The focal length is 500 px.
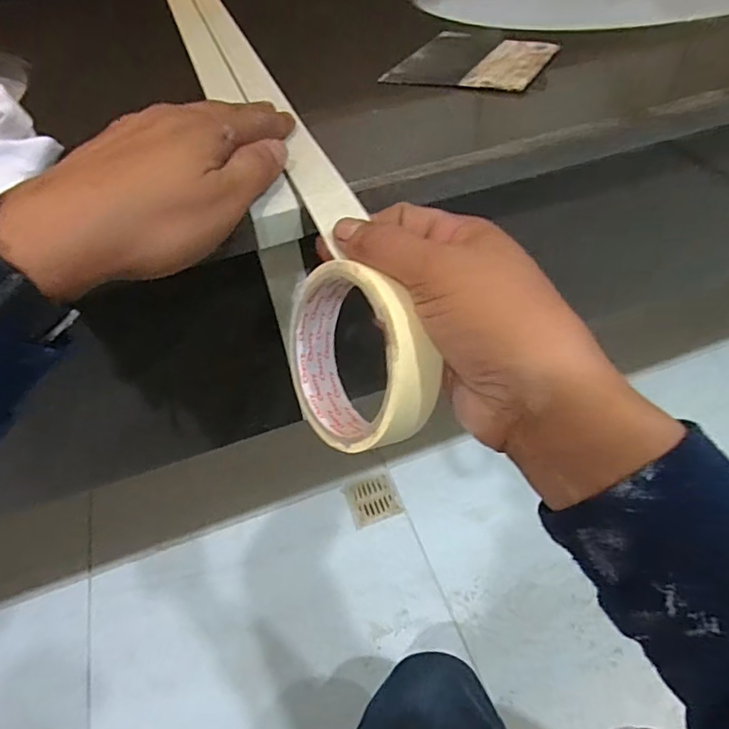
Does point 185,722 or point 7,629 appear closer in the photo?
point 185,722

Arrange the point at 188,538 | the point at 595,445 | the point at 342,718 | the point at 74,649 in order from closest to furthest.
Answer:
the point at 595,445
the point at 342,718
the point at 74,649
the point at 188,538

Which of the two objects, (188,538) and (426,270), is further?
(188,538)

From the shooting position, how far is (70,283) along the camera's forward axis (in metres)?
0.20

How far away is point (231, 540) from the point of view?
101.4 cm

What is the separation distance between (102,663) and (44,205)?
0.95 metres

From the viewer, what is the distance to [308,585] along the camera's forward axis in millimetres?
935

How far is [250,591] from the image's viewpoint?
3.066 ft

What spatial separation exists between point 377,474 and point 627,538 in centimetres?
90.0

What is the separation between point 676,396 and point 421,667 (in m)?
0.97

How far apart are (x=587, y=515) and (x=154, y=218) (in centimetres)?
20.9

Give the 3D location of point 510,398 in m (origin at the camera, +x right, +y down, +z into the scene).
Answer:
(0.054, 0.013, 0.188)

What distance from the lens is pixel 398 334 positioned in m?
0.20

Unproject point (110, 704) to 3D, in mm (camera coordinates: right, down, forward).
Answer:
(-414, 555, 823)

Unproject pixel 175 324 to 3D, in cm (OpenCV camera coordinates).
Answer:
(-36.9, -7.7, 98.2)

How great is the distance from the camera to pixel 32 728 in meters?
0.81

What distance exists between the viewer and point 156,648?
877mm

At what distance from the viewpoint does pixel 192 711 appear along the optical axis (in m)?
0.81

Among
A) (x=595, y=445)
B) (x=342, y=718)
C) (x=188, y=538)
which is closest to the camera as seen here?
(x=595, y=445)

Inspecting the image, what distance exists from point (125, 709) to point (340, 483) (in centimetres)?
51.9

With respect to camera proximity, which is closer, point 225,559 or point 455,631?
point 455,631

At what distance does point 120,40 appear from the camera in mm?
800

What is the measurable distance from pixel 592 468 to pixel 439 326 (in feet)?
0.25
